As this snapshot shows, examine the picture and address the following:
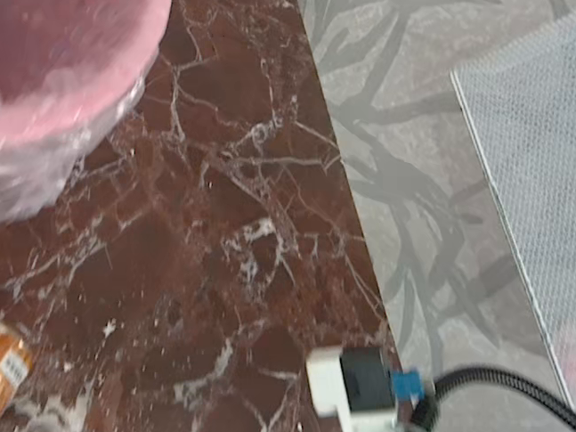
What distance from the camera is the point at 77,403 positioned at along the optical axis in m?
0.49

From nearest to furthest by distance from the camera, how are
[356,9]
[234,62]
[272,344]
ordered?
[272,344]
[234,62]
[356,9]

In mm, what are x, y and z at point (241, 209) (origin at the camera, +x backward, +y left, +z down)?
(-683, 57, -8)

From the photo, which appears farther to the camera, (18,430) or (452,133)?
(452,133)

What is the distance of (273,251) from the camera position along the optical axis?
2.311 ft

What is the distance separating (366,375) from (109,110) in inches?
8.33

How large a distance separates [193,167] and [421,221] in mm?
342

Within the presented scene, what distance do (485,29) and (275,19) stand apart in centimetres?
25.6

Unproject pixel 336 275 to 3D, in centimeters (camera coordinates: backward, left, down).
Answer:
(-77.1, -4.9, 6.4)

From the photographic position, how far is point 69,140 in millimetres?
269

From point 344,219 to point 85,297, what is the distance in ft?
1.27

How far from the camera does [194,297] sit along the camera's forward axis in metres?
0.61

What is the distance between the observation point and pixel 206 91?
69.0cm

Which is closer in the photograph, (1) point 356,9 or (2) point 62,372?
(2) point 62,372

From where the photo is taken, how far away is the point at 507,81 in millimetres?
681

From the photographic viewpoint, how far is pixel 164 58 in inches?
25.67

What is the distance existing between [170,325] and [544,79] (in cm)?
43.9

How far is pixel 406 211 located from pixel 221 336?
0.35 m

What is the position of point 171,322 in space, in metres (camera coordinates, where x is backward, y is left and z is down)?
(-0.579, 0.115, 0.094)

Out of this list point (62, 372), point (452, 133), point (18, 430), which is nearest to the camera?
point (18, 430)

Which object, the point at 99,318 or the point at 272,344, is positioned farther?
the point at 272,344

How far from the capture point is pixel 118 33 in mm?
305

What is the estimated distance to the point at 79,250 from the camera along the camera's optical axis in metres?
0.52
